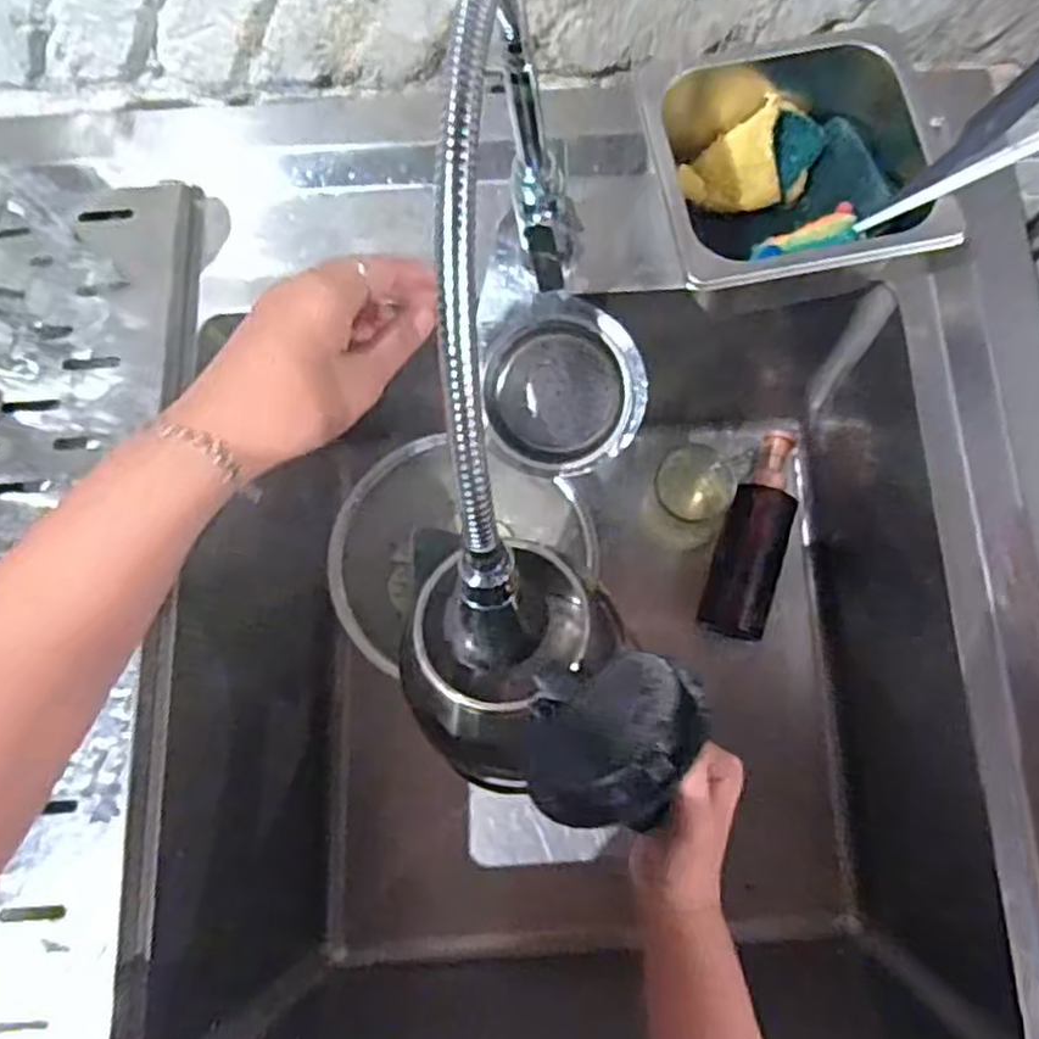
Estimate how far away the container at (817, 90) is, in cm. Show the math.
Edges: (659, 186), (930, 132)
Real size ≈ 18.2 cm
Apparent size = √((930 − 659)² + (186 − 132)²) = 276 px
Focal length ≈ 810 px
Depth = focal length × real size ÷ apparent size = 810 × 18.2 ÷ 276 = 53.4 cm
